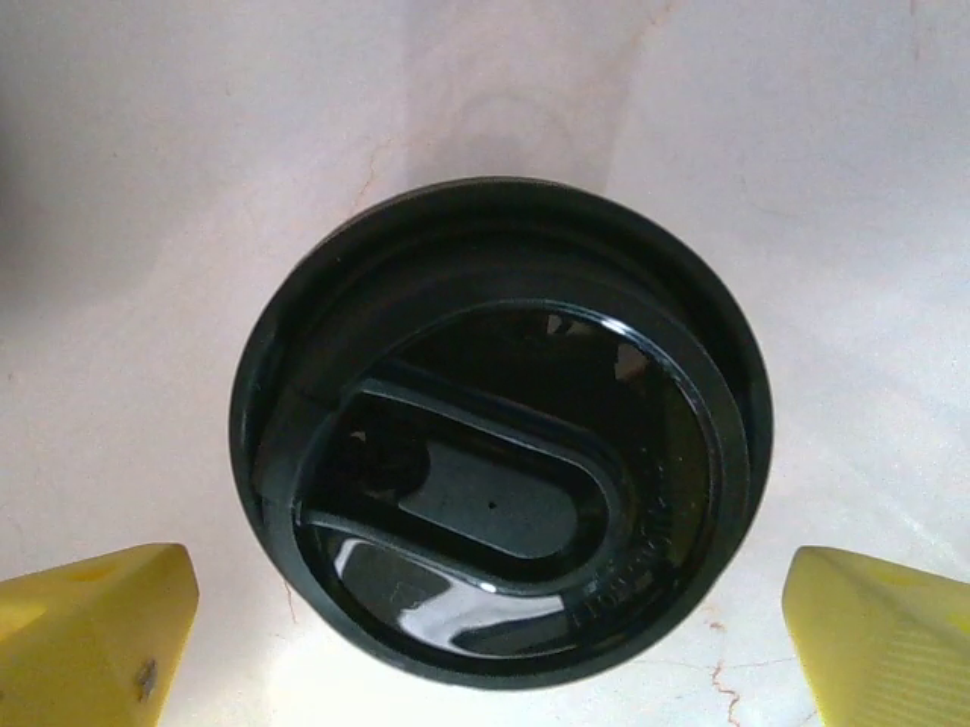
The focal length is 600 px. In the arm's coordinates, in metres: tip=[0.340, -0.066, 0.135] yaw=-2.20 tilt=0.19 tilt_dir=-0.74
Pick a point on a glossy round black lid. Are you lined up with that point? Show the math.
Glossy round black lid: pixel (500, 439)
Going straight down, the gripper lands at: (489, 558)
Offset right in the image ≈ 0.002 m
Offset up in the image ≈ 0.021 m
Image right, in the arm's axes = (cos(yaw), sin(yaw)) = (cos(-2.20), sin(-2.20)) = (-0.589, -0.808)
Image up, in the arm's axes = (-sin(yaw), cos(yaw)) = (0.808, -0.589)
Move = offset right · image right + offset up · image up = 0.002 · (-0.589, -0.808) + 0.021 · (0.808, -0.589) = (0.016, -0.014) m
New position = tip + move = (0.340, -0.066) + (0.016, -0.014) = (0.356, -0.080) m
Length of the move = √(0.016² + (-0.014)²) = 0.021 m
Lined up (within 0.02 m)? 0.021 ≥ 0.02, so no
